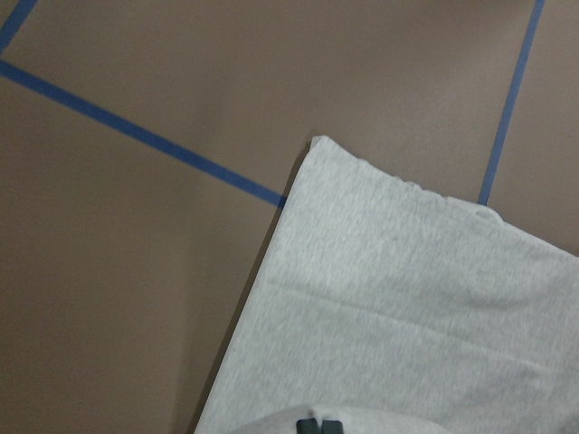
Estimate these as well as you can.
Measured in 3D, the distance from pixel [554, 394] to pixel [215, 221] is 306 mm.
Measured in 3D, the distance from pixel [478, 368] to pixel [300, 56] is 285 mm.
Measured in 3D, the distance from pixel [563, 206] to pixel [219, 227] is 309 mm.
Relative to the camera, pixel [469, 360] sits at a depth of 327 mm.
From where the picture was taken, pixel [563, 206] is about 380 mm away.
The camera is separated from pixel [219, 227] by 301 mm.
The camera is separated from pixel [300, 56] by 344 mm.
